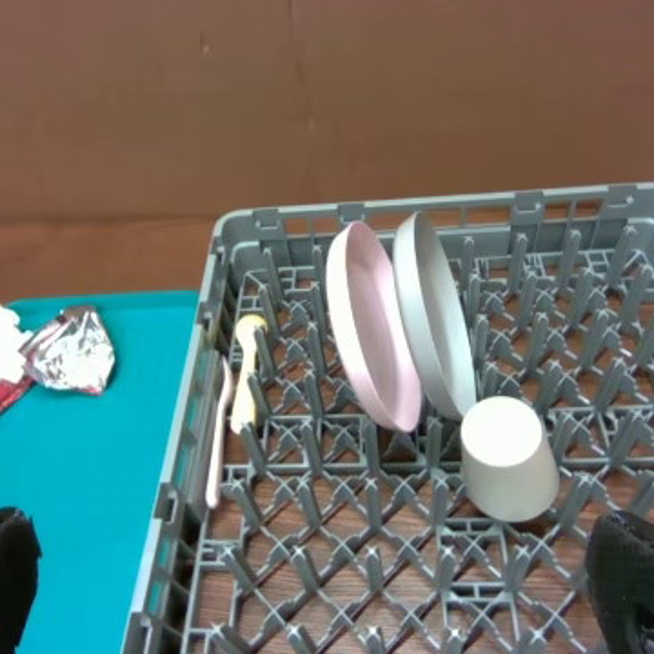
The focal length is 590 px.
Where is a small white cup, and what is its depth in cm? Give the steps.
Position in the image: (507, 456)
Edge pixels: (462, 458), (553, 458)
Size in pixels = 553 - 462 = 91 px
Actual size ≈ 6.8 cm
Depth = focal length * actual size / size in pixels = 590 * 6.8 / 91 = 44.1 cm
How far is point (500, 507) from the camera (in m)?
0.449
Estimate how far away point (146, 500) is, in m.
0.565
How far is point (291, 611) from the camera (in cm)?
46.9
